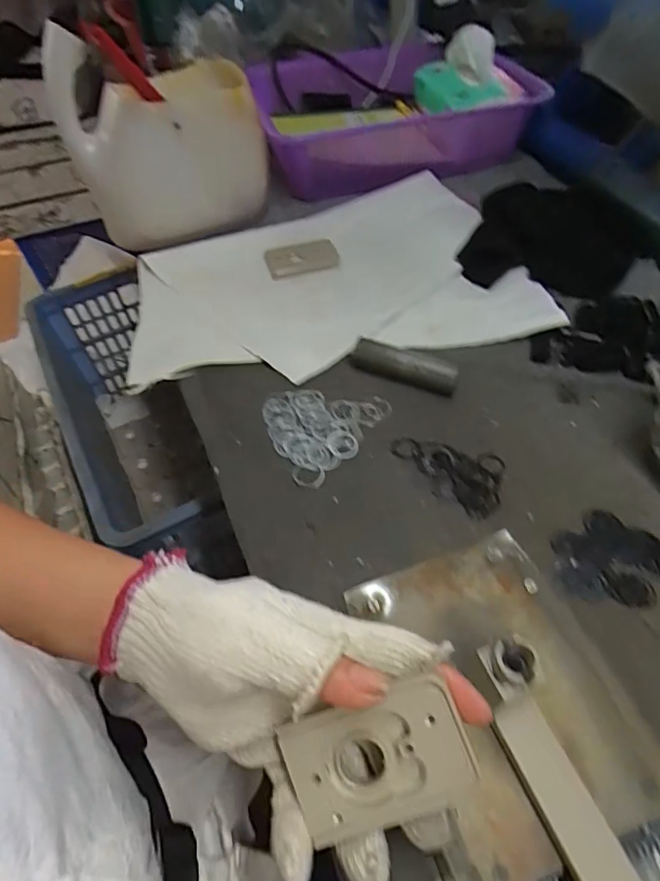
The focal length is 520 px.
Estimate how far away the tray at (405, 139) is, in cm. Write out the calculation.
Opposite edges: (265, 133), (552, 89)
Real size ≈ 40.4 cm
Size in the image = √((552 - 265)² + (133 - 89)²) = 290 px
Depth = focal length × real size / size in the image = 520 × 40.4 / 290 = 72.4 cm
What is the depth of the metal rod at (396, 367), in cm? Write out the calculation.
Opposite edges: (353, 350), (457, 382)
Real size ≈ 9.5 cm
Size in the image = √((457 - 353)² + (382 - 350)²) = 109 px
Depth = focal length × real size / size in the image = 520 × 9.5 / 109 = 45.3 cm
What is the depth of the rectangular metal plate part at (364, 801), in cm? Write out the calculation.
Opposite edges: (293, 791), (465, 729)
Real size ≈ 7.8 cm
Size in the image = √((465 - 293)² + (791 - 729)²) = 183 px
Depth = focal length × real size / size in the image = 520 × 7.8 / 183 = 22.2 cm
